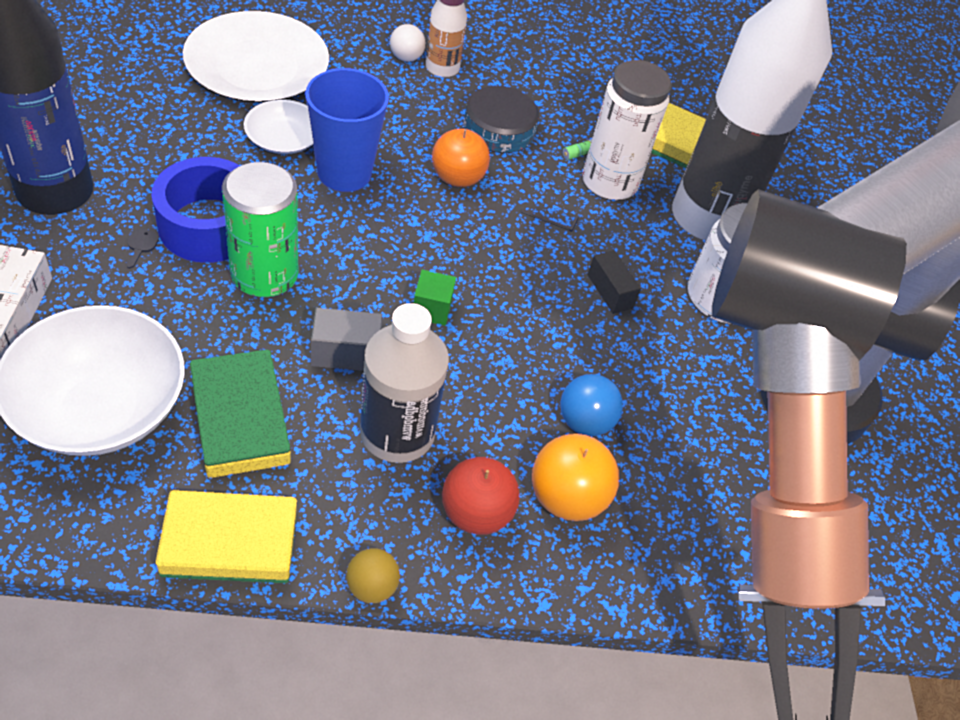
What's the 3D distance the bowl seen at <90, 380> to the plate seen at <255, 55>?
19.3 inches

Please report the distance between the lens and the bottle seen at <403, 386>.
31.6 inches

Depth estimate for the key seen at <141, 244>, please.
39.3 inches

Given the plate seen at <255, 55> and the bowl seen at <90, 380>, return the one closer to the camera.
the bowl

